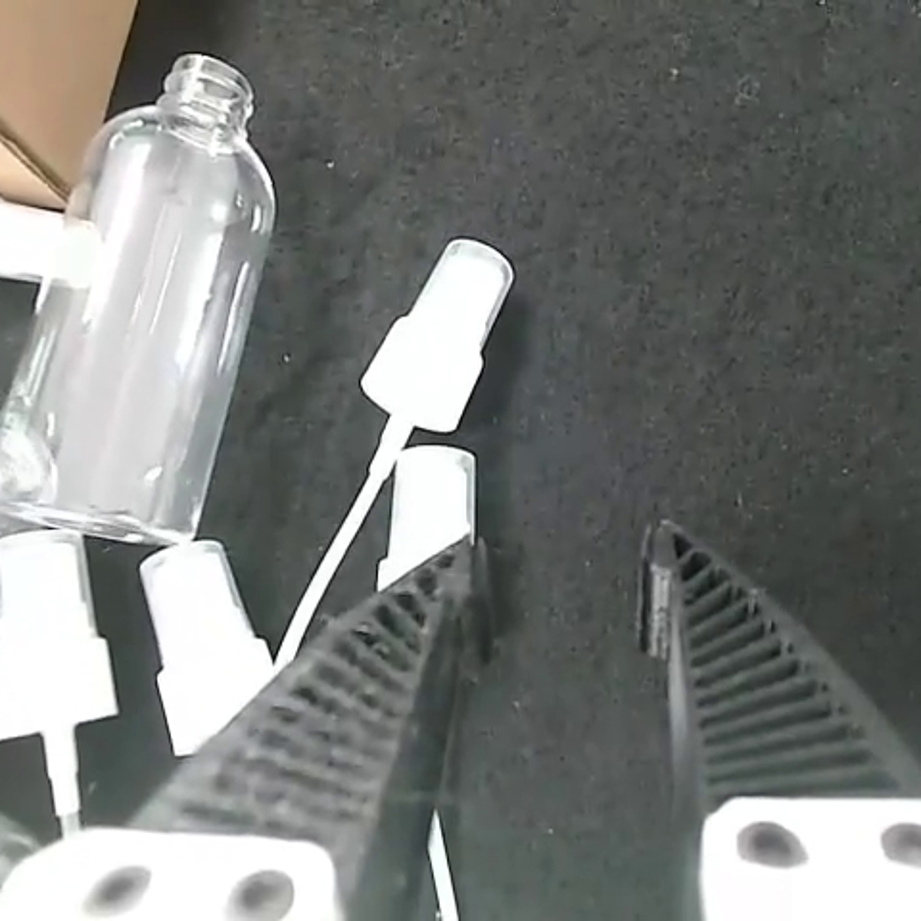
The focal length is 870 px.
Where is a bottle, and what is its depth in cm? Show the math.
Pixel: (119, 394)
Endpoints: (82, 532), (204, 57)
Size in the image = sqrt((204 - 82)^2 + (532 - 57)^2) = 490 px
True size ≈ 10.5 cm
Distance = focal length * true size / size in the image = 870 * 10.5 / 490 = 18.6 cm
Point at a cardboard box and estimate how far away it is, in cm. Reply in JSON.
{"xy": [35, 58], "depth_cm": 18.5}
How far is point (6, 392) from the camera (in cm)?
20.6
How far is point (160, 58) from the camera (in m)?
0.23
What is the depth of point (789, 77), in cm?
21.7
